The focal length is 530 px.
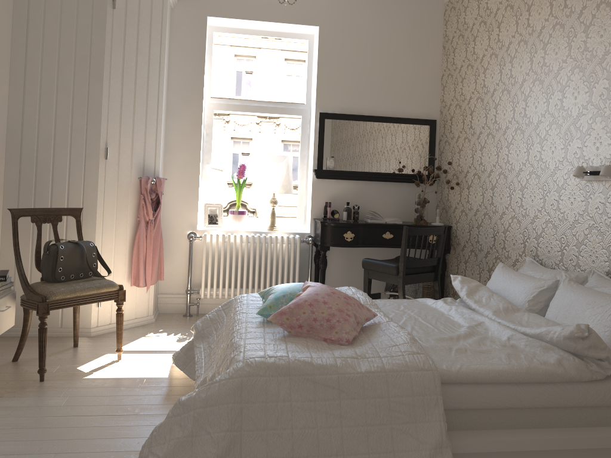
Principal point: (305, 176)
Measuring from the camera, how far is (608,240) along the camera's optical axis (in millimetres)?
2571

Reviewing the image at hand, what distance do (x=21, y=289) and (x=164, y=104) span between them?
167cm

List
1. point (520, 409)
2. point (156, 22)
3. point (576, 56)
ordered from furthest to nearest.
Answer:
point (156, 22) → point (576, 56) → point (520, 409)

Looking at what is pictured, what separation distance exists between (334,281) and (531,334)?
2.48m

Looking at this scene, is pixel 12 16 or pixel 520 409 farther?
pixel 12 16

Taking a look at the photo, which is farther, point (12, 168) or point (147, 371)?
point (12, 168)

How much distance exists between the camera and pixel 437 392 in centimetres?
175

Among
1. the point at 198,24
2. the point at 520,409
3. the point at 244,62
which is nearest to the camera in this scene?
the point at 520,409

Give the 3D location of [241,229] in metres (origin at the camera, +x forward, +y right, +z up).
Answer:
(4.50, -0.54, -0.46)

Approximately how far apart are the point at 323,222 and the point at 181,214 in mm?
1189

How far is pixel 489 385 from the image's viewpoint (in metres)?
1.88

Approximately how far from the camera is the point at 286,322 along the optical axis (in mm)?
2106

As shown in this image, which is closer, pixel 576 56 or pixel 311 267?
pixel 576 56

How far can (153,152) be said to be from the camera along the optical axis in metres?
4.00

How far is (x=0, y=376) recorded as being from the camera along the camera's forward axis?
9.33 feet

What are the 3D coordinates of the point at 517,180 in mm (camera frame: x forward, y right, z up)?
(3402, 1367, -32)

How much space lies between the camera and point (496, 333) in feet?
7.48

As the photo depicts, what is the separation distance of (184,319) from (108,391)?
146 centimetres

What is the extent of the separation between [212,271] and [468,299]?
230cm

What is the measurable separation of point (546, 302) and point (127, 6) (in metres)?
3.30

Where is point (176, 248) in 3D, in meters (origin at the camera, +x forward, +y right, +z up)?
(4.35, -1.07, -0.60)

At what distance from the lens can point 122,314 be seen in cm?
319

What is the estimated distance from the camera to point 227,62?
4.70m
